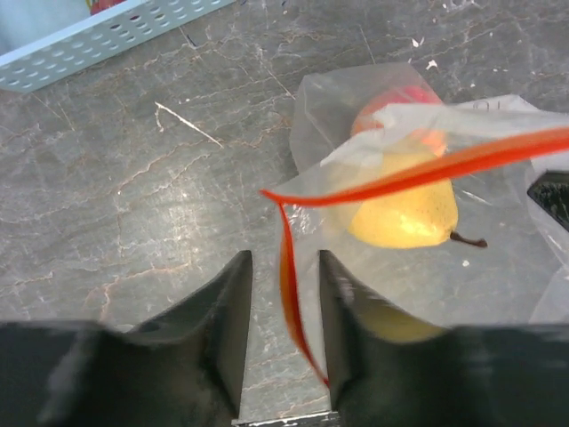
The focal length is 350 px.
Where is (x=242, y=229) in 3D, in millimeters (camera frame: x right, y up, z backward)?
(-45, -15, -329)

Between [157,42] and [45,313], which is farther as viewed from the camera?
[45,313]

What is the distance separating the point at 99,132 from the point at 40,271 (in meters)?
0.140

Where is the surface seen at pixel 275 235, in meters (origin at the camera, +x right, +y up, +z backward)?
(-0.014, -0.021, -0.334)

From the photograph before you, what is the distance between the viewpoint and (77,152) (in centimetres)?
30.2

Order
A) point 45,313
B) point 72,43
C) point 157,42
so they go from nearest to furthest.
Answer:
1. point 72,43
2. point 157,42
3. point 45,313

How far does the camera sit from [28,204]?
0.305 metres

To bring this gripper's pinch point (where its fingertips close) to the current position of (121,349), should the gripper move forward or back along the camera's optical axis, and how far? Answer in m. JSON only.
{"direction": "back", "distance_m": 0.114}

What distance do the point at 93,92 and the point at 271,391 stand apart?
1.098ft

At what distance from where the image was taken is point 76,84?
0.292m

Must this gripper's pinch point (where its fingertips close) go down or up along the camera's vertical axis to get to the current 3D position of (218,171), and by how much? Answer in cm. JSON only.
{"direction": "up", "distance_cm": 5.7}

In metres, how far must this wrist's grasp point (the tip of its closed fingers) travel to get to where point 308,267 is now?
0.198

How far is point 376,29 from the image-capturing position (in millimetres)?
312

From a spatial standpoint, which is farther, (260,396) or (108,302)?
(260,396)

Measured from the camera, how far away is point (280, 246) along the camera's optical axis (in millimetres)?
335

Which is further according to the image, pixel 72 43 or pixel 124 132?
pixel 124 132

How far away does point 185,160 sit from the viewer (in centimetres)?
31.3

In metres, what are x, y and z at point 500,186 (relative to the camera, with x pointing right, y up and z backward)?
(0.214, 0.027, -0.351)

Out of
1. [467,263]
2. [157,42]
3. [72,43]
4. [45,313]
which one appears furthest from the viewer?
[467,263]

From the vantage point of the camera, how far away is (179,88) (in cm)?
30.2

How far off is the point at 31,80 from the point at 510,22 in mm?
419

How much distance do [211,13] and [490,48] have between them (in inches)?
10.24

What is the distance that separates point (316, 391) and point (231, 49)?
35.0 centimetres

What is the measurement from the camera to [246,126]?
1.029 feet

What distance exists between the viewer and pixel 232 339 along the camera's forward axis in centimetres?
7.9

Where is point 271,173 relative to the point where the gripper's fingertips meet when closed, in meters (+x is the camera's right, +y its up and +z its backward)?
(-0.015, 0.055, -0.174)

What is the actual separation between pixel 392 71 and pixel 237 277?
280mm
